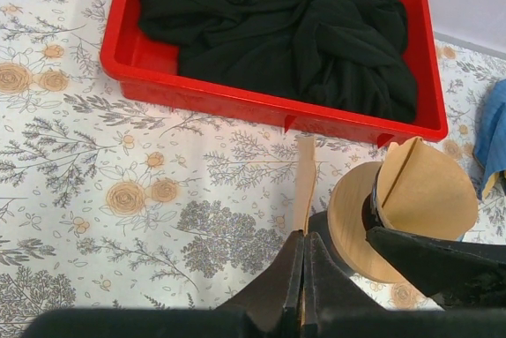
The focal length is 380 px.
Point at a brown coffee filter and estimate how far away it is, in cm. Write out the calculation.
Location: (427, 202)
Edge pixels: (339, 255), (456, 163)
Span in the image = √((456 - 339)² + (255 - 163)²) = 149 px
True span ≈ 12.9 cm
Distance = focal length · true span / span in the image = 380 · 12.9 / 149 = 32.9 cm
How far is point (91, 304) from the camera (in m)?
0.37
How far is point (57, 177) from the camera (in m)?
0.40
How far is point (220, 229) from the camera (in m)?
0.45
